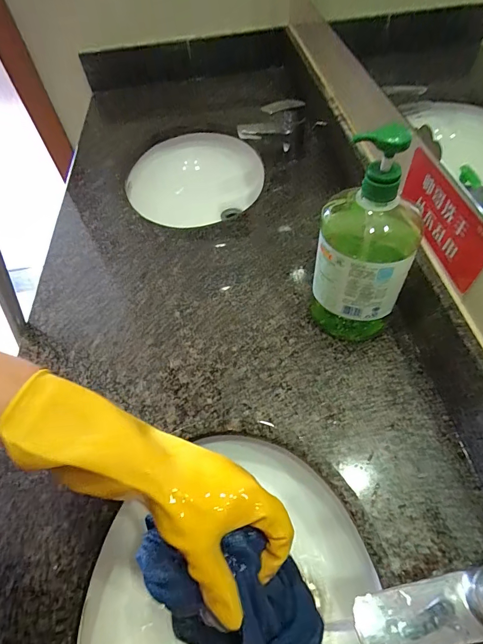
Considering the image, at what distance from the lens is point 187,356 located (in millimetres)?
537

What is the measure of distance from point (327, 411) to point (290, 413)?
0.05 m

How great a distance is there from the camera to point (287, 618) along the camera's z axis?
1.111 ft

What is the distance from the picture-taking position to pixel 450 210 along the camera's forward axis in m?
0.43

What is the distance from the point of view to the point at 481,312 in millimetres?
398

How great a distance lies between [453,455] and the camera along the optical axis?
430 mm

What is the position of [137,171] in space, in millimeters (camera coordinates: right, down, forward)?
(-255, -367, 897)

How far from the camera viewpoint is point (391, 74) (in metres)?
1.04

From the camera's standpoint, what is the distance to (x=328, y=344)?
0.53m

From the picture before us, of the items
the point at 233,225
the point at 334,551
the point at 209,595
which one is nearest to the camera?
the point at 209,595

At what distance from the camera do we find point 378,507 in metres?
0.40

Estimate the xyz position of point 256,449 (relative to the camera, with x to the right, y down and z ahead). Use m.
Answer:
(0.021, 0.178, 0.514)

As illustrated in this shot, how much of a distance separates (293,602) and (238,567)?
0.11 meters

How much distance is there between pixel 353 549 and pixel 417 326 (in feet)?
1.00

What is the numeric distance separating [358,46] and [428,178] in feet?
2.19

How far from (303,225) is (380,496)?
0.47 metres

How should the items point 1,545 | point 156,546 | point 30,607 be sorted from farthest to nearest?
point 1,545
point 30,607
point 156,546

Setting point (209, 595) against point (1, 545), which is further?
point (1, 545)

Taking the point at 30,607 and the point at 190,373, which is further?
the point at 190,373

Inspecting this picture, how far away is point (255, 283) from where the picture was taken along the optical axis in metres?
0.61

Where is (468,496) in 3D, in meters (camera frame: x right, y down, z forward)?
(0.250, 0.192, 0.404)

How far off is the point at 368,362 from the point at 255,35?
41.85 inches

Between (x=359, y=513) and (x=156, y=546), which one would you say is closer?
(x=156, y=546)
